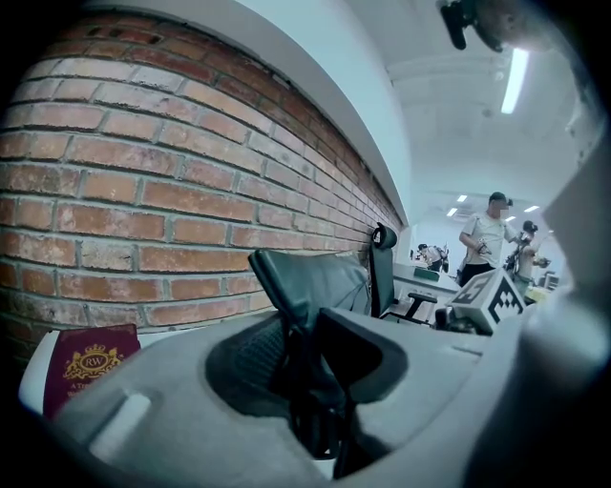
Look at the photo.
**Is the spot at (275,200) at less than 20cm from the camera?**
No.

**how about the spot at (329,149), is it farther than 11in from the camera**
Yes.

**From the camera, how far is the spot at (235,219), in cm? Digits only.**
30.0

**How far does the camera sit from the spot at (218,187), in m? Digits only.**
0.261

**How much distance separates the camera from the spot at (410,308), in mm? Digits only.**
966

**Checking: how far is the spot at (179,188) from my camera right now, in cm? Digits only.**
20.7

